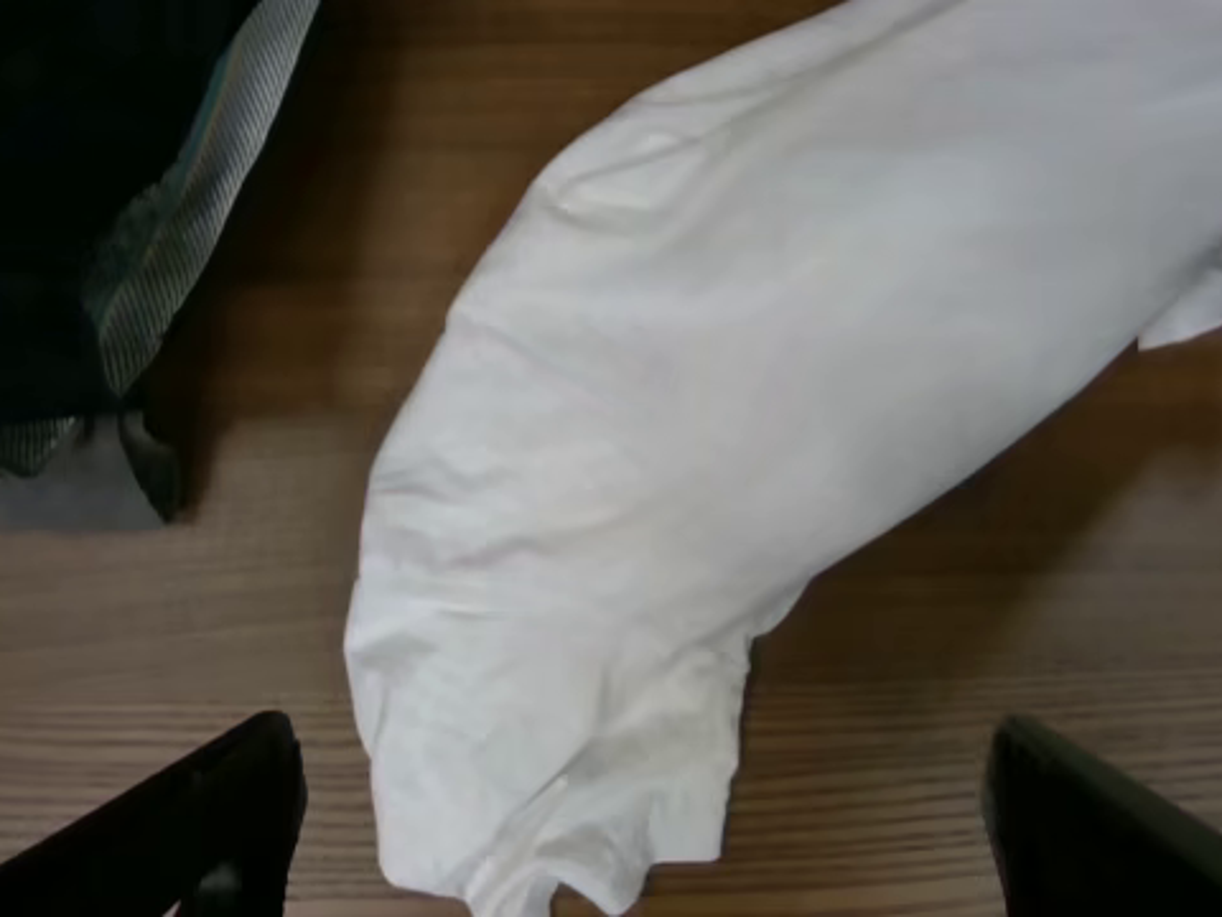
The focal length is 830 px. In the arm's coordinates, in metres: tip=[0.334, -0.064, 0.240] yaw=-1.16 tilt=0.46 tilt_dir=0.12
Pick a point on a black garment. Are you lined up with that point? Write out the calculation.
Black garment: pixel (19, 103)
Going straight down, the gripper lands at: (565, 541)
Gap right in the image ≈ -0.160 m
Gap up in the image ≈ 0.132 m
Image right, in the arm's axes = (cos(yaw), sin(yaw)) = (cos(-1.16), sin(-1.16)) = (0.399, -0.917)
Image up, in the arm's axes = (-sin(yaw), cos(yaw)) = (0.917, 0.399)
Move = gap right · image right + gap up · image up = -0.160 · (0.399, -0.917) + 0.132 · (0.917, 0.399) = (0.057, 0.199) m
New position = tip + move = (0.334, -0.064) + (0.057, 0.199) = (0.391, 0.135) m
Length of the move = √(0.057² + 0.199²) = 0.207 m
Lined up (within 0.02 m)? 0.207 ≥ 0.02, so no
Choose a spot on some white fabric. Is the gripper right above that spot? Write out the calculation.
White fabric: pixel (861, 281)
Going straight down, the gripper lands at: (565, 541)
Gap right in the image ≈ 0.100 m
Gap up in the image ≈ 0.095 m
Image right, in the arm's axes = (cos(yaw), sin(yaw)) = (cos(-1.16), sin(-1.16)) = (0.399, -0.917)
Image up, in the arm's axes = (-sin(yaw), cos(yaw)) = (0.917, 0.399)
Move = gap right · image right + gap up · image up = 0.100 · (0.399, -0.917) + 0.095 · (0.917, 0.399) = (0.127, -0.054) m
New position = tip + move = (0.334, -0.064) + (0.127, -0.054) = (0.461, -0.118) m
Length of the move = √(0.127² + (-0.054)²) = 0.138 m
Lined up (within 0.02 m)? 0.138 ≥ 0.02, so no
